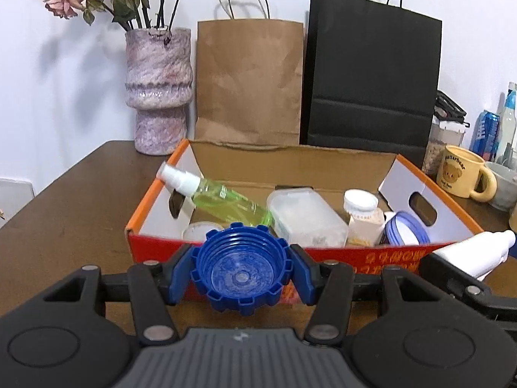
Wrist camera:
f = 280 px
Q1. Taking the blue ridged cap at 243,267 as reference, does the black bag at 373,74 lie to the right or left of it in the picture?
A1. right

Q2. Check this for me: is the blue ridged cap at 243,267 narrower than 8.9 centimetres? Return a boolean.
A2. true

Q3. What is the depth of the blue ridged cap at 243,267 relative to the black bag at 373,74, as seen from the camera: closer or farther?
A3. closer

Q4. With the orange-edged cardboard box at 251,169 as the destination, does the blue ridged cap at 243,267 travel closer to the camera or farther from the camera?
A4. farther

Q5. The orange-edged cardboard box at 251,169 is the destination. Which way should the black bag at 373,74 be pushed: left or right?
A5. left

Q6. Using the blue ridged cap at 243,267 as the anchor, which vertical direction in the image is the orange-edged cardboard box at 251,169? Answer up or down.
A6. up

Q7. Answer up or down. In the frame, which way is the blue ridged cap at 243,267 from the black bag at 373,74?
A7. down

